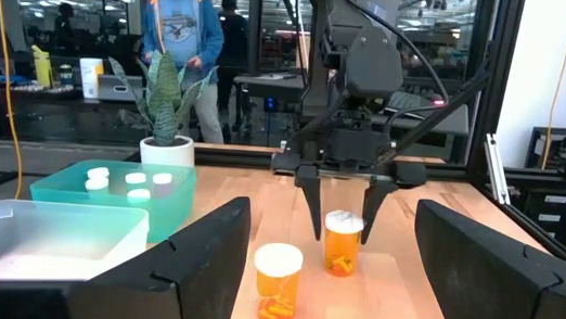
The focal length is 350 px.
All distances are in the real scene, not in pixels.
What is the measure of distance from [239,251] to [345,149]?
293 mm

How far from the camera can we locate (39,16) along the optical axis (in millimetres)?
3227

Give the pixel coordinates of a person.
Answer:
[176,33]

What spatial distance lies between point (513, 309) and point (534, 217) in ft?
3.033

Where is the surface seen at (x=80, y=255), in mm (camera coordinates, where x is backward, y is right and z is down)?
(-452, -252, 120)

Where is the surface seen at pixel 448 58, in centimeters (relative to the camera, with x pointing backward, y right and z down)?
(-290.1, 141.5, -86.7)

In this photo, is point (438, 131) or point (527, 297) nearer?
point (527, 297)

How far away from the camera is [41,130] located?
3543 millimetres

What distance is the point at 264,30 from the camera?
8.823 ft

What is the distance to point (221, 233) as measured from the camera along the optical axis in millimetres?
83

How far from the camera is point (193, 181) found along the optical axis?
0.570 meters

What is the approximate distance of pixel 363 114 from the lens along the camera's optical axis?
385mm

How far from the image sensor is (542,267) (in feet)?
0.199

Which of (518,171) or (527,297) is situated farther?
(518,171)

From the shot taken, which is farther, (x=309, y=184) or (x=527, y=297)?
(x=309, y=184)

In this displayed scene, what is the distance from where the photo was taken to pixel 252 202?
64.0 centimetres

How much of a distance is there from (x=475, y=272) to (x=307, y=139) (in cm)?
35.4

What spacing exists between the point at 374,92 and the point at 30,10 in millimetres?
3899
